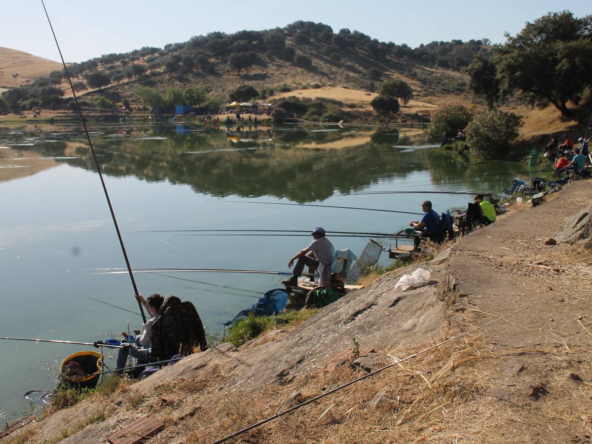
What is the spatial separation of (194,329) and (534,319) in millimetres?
4216

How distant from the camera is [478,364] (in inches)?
162

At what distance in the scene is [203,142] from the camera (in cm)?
4767

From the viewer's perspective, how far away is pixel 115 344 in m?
7.86

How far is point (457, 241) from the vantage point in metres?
8.91

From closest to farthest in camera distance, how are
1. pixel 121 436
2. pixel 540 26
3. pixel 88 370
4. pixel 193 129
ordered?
pixel 121 436 < pixel 88 370 < pixel 540 26 < pixel 193 129

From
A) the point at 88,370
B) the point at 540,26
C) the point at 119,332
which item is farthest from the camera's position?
the point at 540,26

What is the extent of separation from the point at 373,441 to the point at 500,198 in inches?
603

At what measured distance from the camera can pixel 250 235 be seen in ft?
49.9

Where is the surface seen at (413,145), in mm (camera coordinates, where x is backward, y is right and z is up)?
(-41940, 9389, 6112)

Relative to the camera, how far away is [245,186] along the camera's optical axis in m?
24.1

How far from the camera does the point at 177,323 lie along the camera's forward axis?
685 centimetres

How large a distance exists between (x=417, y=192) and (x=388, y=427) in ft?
57.6

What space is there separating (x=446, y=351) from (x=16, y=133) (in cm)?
6821

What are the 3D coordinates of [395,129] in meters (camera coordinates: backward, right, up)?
(-60.90, 11.63, 10.77)

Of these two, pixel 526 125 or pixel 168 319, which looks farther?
pixel 526 125

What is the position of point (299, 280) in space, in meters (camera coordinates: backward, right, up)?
(-10.20, 0.06, -1.15)

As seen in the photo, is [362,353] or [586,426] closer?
[586,426]

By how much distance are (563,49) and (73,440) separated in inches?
1280

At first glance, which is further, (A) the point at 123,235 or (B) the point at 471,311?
(A) the point at 123,235

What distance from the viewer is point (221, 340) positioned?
824 centimetres

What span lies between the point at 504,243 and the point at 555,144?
2097cm

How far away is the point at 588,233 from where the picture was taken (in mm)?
7346
